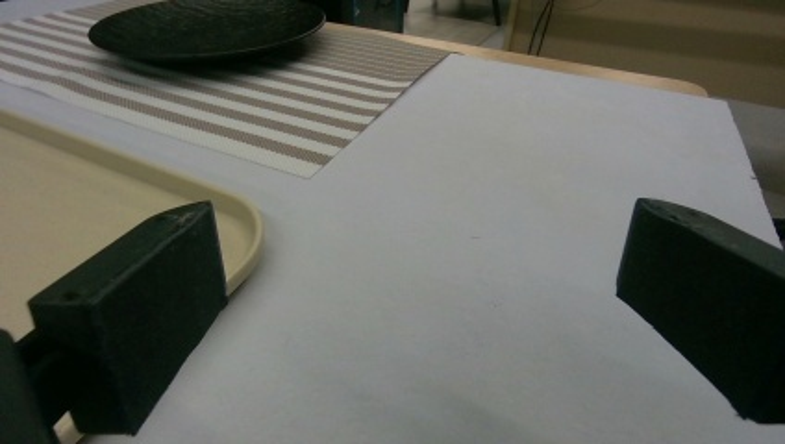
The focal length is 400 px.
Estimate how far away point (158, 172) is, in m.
0.207
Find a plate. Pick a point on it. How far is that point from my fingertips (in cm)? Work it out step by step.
Where the fingertips would meet: at (423, 245), depth ≈ 11.2 cm
Plate: at (178, 30), depth ≈ 39.6 cm
Ahead = object depth - fingertip depth = 39.6 - 11.2 = 28.4 cm
Right of the fingertips ≈ -22.0 cm
Down from the fingertips ≈ -19.6 cm
Distance = √(ahead² + right² + down²) = √(28.4² + (-22.0)² + (-19.6)²) = 40.9 cm
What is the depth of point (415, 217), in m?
0.202
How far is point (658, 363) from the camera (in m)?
0.142
